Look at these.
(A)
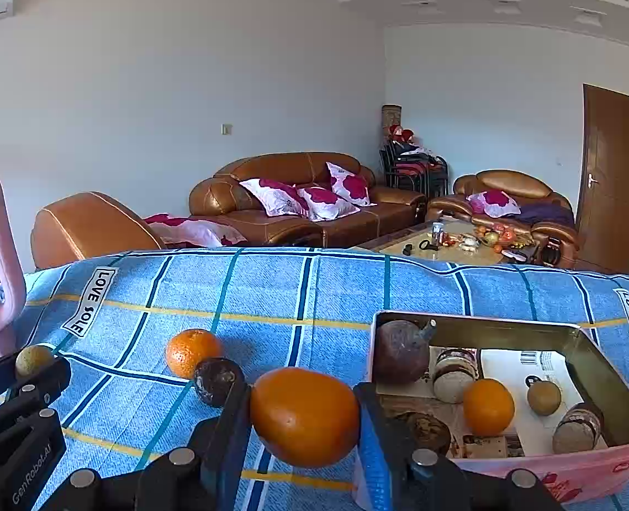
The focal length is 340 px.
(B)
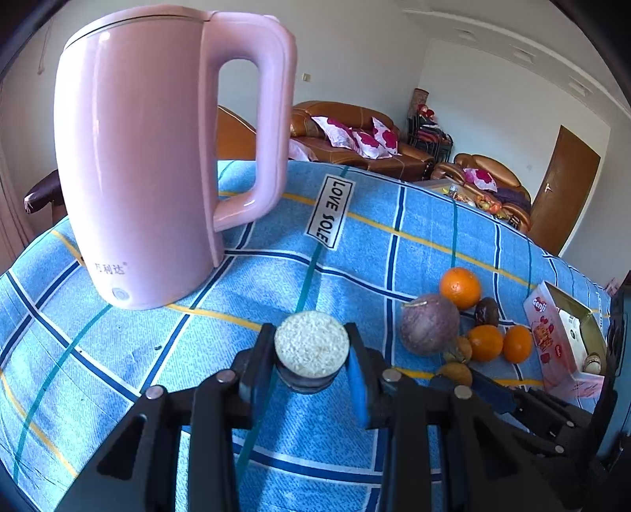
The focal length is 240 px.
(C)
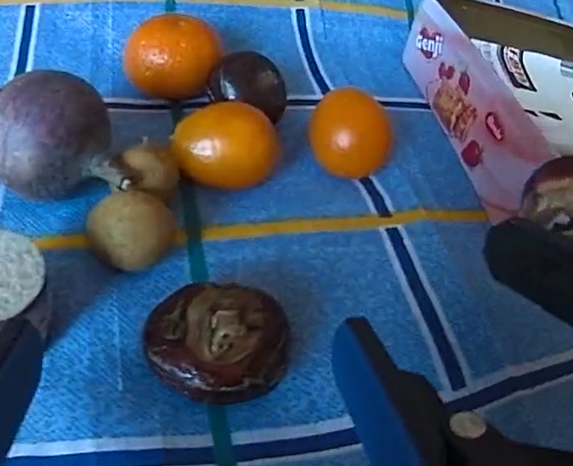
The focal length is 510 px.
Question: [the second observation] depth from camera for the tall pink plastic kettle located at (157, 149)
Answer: approximately 10.9 cm

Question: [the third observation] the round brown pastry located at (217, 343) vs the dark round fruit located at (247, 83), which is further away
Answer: the dark round fruit

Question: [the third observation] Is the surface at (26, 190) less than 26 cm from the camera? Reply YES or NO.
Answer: YES

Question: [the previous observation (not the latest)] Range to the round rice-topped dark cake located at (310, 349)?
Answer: approximately 9.5 cm

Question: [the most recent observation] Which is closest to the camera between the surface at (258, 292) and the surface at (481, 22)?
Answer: the surface at (258, 292)

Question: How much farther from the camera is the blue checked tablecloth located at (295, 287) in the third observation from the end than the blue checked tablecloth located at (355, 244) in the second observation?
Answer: 8.0 cm

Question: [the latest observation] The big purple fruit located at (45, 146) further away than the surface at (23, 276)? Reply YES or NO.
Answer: YES

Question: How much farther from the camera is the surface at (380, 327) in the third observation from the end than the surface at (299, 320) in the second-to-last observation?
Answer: 14.7 cm

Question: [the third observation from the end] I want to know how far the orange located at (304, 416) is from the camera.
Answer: approximately 9.1 cm

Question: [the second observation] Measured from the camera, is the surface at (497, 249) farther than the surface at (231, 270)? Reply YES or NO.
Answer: YES

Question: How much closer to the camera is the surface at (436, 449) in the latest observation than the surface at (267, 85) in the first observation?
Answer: 275.5 cm

